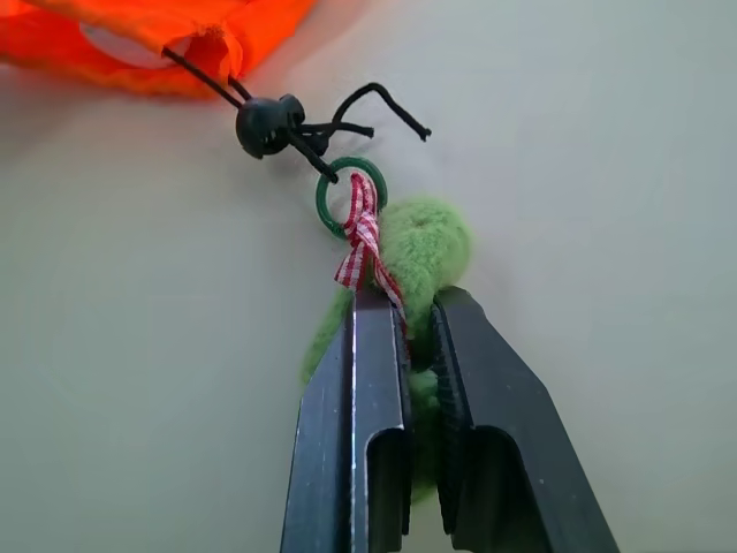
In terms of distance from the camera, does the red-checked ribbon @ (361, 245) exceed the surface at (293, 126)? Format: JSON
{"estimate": false}

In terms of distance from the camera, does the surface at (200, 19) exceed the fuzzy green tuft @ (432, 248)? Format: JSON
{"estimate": true}

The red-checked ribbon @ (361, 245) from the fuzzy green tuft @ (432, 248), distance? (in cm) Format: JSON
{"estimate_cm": 1.4}

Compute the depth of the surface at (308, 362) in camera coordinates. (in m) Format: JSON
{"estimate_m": 0.094}

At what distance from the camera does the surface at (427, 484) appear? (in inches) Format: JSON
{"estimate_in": 2.9}

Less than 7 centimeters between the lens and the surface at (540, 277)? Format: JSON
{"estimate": false}

